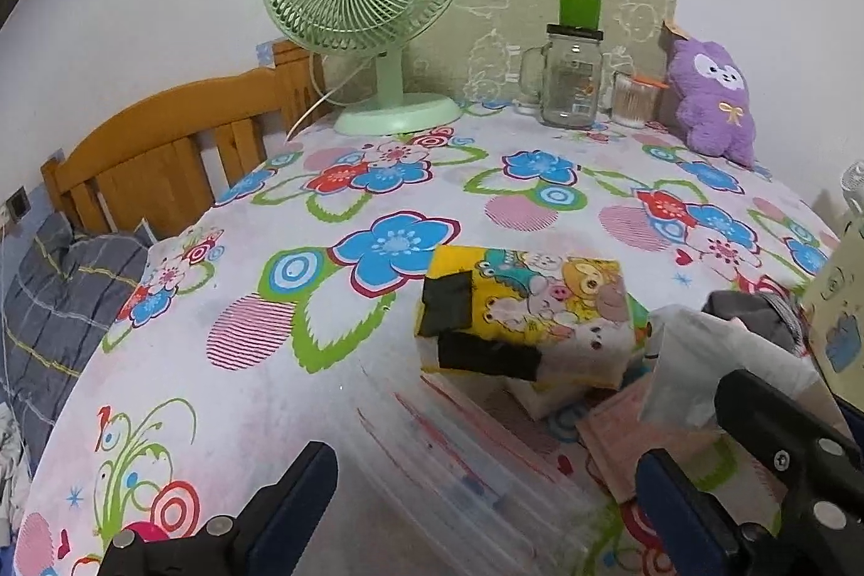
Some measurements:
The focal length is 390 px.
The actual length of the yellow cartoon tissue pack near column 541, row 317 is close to 2.9 inches.
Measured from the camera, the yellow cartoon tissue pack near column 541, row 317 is 5.0 inches away.
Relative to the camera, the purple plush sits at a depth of 15.7 inches.
